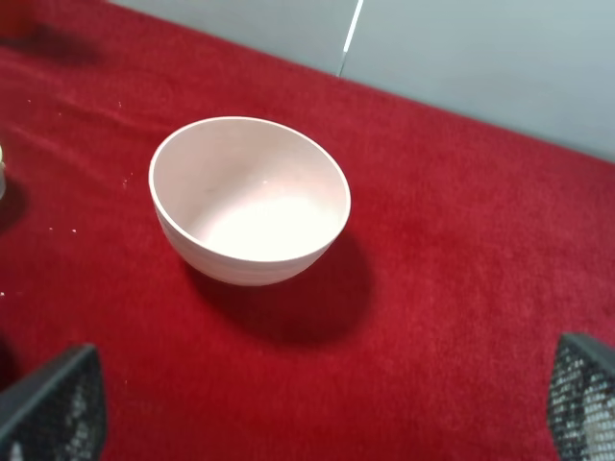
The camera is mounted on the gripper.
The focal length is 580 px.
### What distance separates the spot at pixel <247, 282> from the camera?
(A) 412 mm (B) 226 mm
A

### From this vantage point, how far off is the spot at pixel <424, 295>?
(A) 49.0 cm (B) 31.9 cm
A

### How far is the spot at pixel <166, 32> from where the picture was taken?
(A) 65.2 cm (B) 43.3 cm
A

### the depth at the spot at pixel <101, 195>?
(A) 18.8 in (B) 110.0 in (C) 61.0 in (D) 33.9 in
A

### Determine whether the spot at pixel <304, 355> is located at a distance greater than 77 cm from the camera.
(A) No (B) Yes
A

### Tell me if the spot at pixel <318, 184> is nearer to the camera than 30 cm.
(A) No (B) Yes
A

